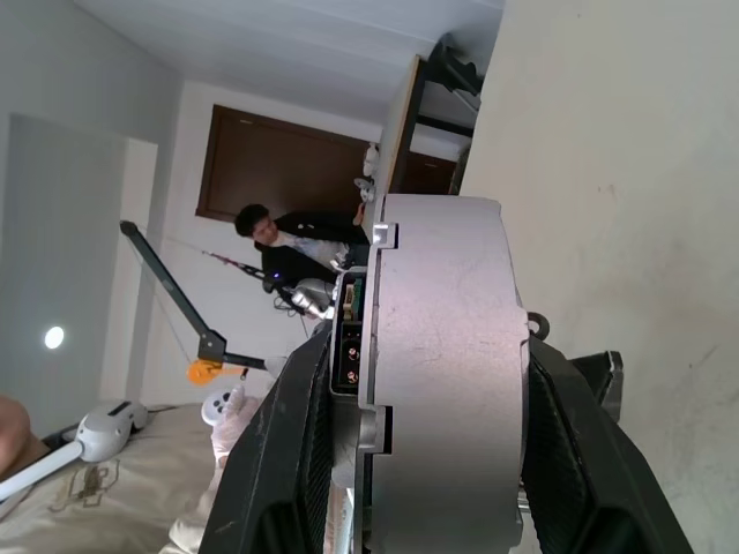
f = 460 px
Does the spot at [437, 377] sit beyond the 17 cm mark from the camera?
no

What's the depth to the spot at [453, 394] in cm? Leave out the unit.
7.3

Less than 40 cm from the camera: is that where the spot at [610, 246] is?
yes

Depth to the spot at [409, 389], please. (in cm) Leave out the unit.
7.3

